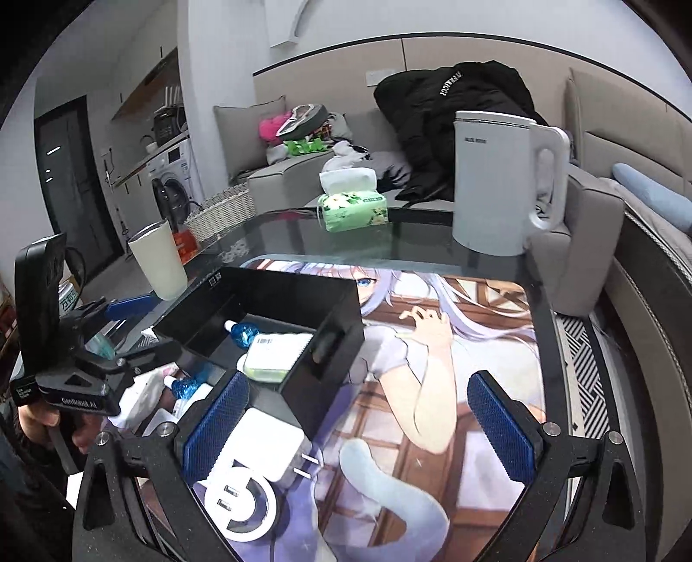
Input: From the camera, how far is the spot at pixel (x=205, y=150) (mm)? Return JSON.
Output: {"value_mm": 1149}
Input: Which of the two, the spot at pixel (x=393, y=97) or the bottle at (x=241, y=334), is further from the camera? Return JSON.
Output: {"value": "spot at pixel (x=393, y=97)"}
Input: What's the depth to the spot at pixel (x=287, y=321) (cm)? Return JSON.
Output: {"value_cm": 29.6}
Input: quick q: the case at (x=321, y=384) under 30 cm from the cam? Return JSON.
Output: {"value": true}
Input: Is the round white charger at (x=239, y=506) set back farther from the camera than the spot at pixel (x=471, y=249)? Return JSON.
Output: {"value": false}
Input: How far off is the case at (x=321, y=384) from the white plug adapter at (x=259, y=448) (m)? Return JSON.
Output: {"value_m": 0.068}
